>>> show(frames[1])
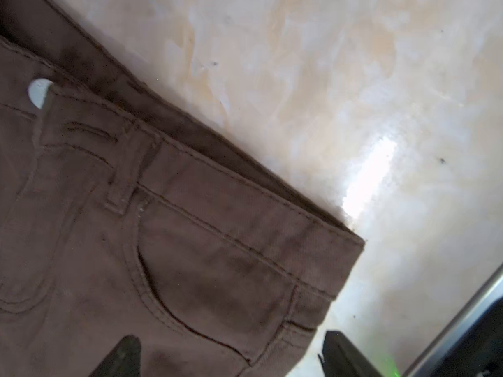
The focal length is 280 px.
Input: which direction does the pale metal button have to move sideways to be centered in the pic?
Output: right
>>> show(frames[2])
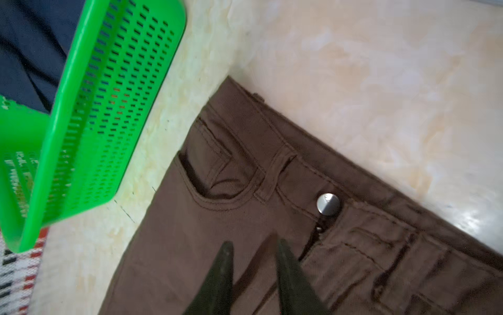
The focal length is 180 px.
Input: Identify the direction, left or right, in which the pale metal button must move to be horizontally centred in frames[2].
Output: left
